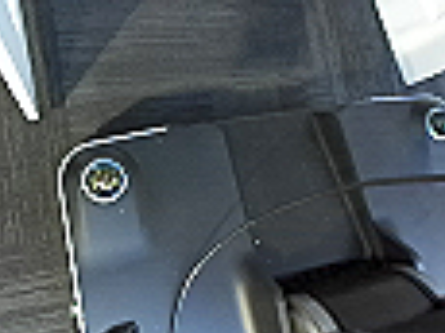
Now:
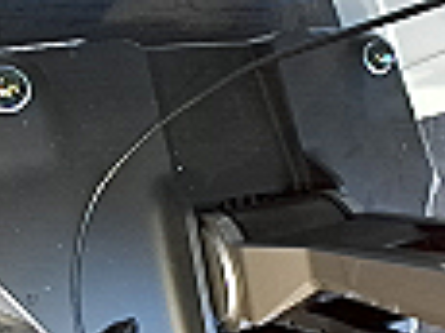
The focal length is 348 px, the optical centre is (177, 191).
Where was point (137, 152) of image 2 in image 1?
[221, 233]
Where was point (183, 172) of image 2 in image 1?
[261, 245]
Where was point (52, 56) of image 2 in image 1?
[142, 145]
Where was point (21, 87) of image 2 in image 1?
[118, 177]
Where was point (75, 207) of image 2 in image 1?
[168, 288]
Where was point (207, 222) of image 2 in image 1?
[295, 305]
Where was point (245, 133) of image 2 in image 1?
[314, 203]
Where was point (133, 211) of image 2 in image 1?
[220, 290]
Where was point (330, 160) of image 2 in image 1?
[399, 229]
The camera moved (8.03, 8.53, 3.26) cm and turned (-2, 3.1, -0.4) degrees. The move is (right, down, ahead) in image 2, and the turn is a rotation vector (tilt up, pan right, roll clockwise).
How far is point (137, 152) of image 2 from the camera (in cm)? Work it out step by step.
Same point in image 1: (221, 233)
Lens distortion: small
Corrected for the turn = (221, 233) rotated by (2, -3.1, 0.4) degrees = (202, 221)
Disparity in y = 221 - 152 = 69 px
Pixels from centre = 221 - 191 = 30 px
Depth = (focal length · move down - pixels from centre · move ahead) / disparity = (348 · 8.53 - 30 · 3.26) / 69 = (2968.44 - 97.8) / 69 = 2870.64 / 69 = 41.6 cm
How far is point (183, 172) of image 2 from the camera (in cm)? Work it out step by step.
Same point in image 1: (261, 245)
Lens distortion: small
Corrected for the turn = (261, 245) rotated by (2, -3.1, 0.4) degrees = (241, 233)
Disparity in y = 233 - 172 = 61 px
Pixels from centre = 233 - 191 = 42 px
Depth = (focal length · move down - pixels from centre · move ahead) / disparity = (348 · 8.53 - 42 · 3.26) / 61 = (2968.44 - 136.92) / 61 = 2831.52 / 61 = 46.4 cm
